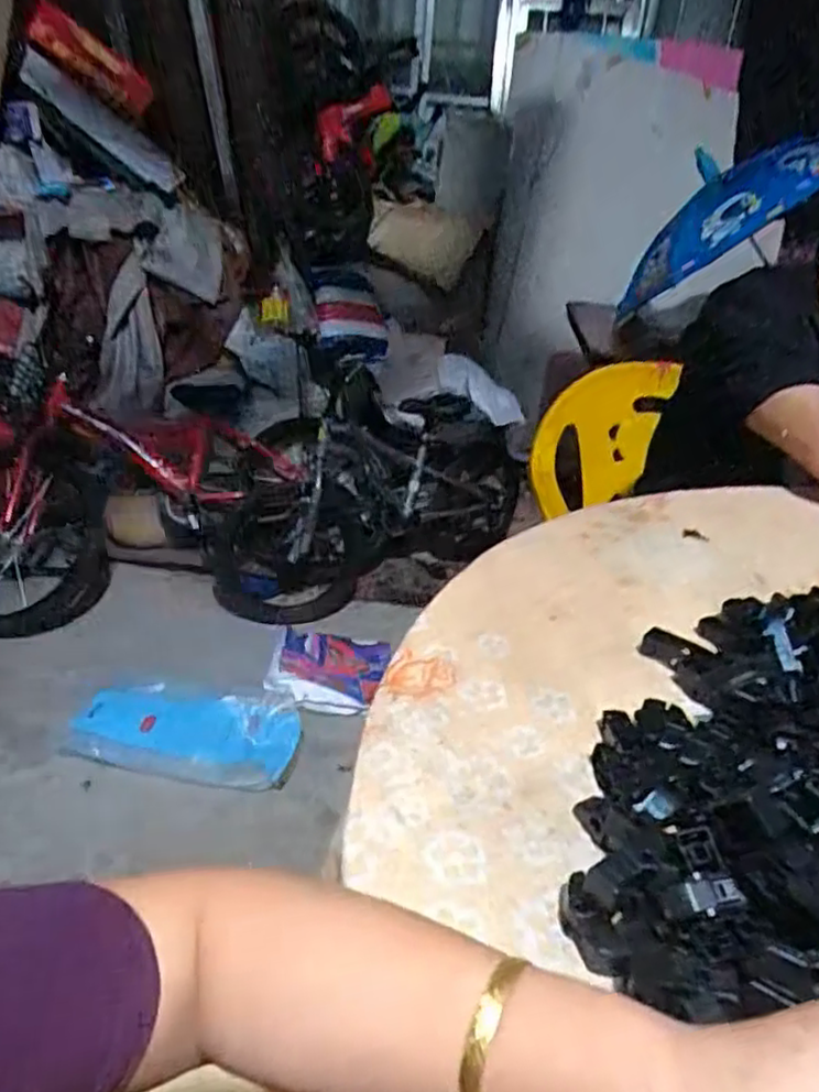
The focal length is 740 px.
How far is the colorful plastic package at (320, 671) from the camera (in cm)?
169.4
